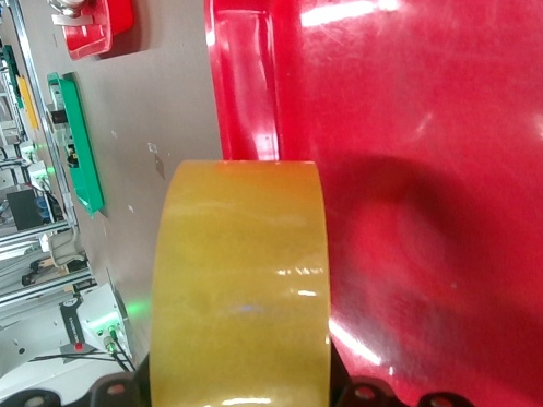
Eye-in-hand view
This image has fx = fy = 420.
(1) Could you figure out which of point (319, 250) and point (416, 174) is farther away?
A) point (319, 250) B) point (416, 174)
Solution: B) point (416, 174)
(2) Does point (189, 106) appear deeper in the image than point (173, 332)?
A) Yes B) No
Solution: A) Yes
(3) From this vantage point, how far off is the tape at (243, 286)?
A) 0.109m B) 0.075m
Solution: A) 0.109m
(4) What's the camera's distance to point (266, 386)?
A) 0.217m B) 0.902m C) 0.442m D) 0.106m
Solution: D) 0.106m
